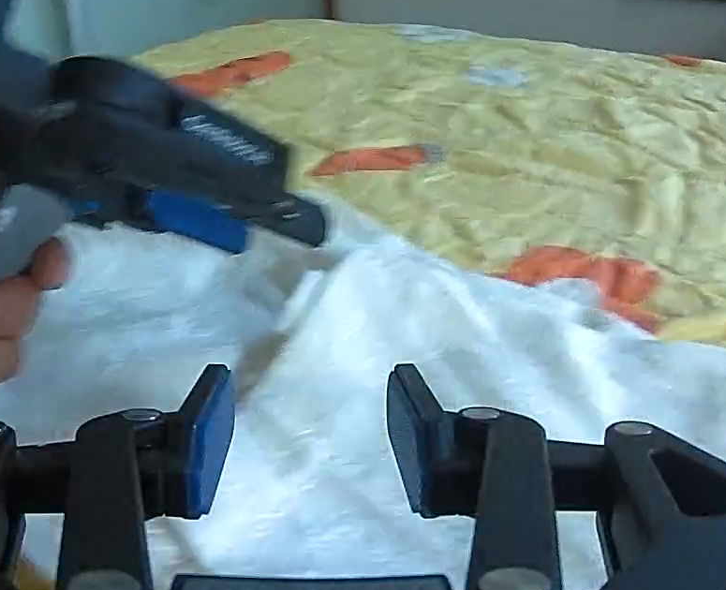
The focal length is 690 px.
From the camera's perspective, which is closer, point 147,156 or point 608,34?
point 147,156

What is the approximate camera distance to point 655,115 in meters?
0.539

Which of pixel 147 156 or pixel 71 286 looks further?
pixel 71 286

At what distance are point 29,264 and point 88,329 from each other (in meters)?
0.073

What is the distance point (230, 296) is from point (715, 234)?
269 mm

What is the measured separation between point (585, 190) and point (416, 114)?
7.03 inches

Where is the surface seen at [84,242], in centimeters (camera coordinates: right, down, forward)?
(-15.4, -2.7, 36.7)

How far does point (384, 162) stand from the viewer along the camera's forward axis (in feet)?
1.543

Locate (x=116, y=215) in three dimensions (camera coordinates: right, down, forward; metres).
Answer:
(-0.096, -0.030, 0.260)

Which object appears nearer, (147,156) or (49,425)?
(147,156)

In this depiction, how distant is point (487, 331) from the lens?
0.265 m

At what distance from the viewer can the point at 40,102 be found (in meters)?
0.197

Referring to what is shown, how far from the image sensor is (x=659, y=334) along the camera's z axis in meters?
0.295

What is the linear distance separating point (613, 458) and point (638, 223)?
32.6 centimetres

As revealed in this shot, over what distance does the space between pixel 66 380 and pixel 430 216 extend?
221mm

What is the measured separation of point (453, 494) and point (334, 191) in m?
0.349

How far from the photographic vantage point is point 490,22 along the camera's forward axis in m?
1.509

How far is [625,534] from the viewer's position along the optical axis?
0.252 feet

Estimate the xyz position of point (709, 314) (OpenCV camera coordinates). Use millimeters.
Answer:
(164, 13, 303)

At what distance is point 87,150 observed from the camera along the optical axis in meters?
0.203

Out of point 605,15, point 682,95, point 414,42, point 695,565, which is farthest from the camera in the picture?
point 605,15

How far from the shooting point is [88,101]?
0.196 metres

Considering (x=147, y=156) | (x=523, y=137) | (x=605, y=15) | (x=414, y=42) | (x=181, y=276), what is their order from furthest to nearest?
(x=605, y=15)
(x=414, y=42)
(x=523, y=137)
(x=181, y=276)
(x=147, y=156)
